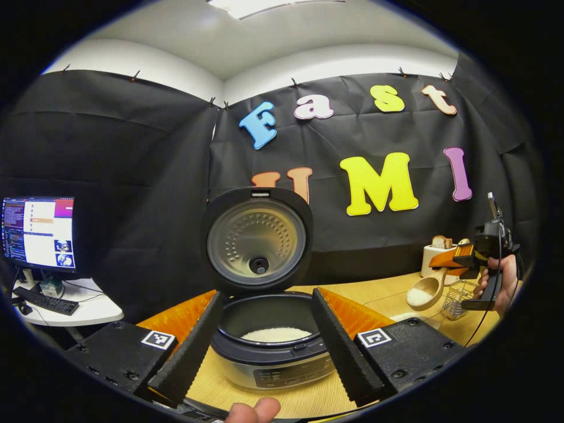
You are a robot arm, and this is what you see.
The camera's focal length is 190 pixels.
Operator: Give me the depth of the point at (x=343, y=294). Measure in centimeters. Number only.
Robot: 62.2
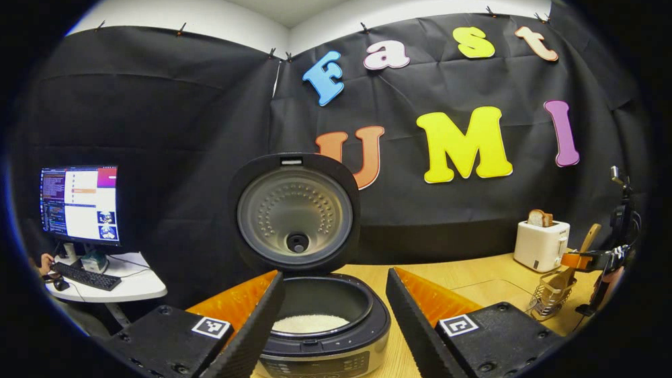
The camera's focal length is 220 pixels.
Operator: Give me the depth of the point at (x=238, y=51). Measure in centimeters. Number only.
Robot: 83.7
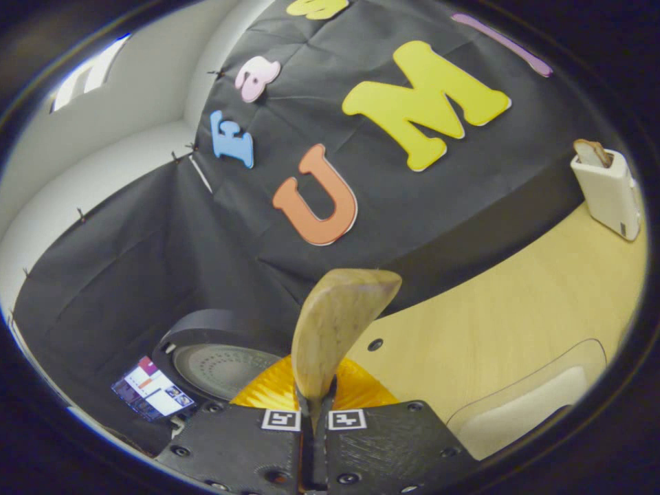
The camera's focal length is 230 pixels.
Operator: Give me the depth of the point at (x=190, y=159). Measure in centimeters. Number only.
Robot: 99.8
